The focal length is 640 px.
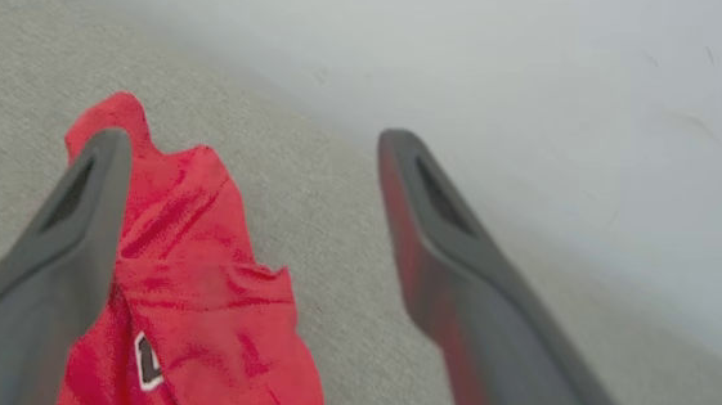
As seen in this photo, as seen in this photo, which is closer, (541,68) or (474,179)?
(541,68)

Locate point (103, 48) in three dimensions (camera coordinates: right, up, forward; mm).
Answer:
(-185, 111, 425)

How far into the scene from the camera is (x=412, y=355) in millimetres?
352

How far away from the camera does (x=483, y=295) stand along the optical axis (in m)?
0.083

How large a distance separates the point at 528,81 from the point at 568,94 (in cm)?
3.2

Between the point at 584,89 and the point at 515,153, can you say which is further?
the point at 515,153

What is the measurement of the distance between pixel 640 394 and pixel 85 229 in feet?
1.288

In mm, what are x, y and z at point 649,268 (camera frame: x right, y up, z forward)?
(246, -54, 606)

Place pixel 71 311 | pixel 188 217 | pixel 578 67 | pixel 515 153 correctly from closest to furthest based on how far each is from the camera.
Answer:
pixel 71 311
pixel 188 217
pixel 578 67
pixel 515 153

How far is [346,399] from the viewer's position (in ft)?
1.048

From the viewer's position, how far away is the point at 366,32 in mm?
560

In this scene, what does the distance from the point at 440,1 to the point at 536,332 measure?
1.576 ft

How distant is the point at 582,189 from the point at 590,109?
0.255 ft

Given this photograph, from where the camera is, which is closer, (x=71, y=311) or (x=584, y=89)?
(x=71, y=311)

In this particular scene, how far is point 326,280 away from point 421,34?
0.273 metres

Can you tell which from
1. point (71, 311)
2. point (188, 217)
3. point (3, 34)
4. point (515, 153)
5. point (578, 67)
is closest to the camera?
point (71, 311)

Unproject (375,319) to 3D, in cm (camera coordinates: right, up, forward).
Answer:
(0.6, -6.2, 35.6)

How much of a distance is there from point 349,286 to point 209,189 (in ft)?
0.351

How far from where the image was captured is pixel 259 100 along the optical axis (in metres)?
0.455

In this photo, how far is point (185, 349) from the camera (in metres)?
0.253

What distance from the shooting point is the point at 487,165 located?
1.974 feet

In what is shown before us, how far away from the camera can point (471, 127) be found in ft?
1.912

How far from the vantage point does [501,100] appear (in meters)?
0.558
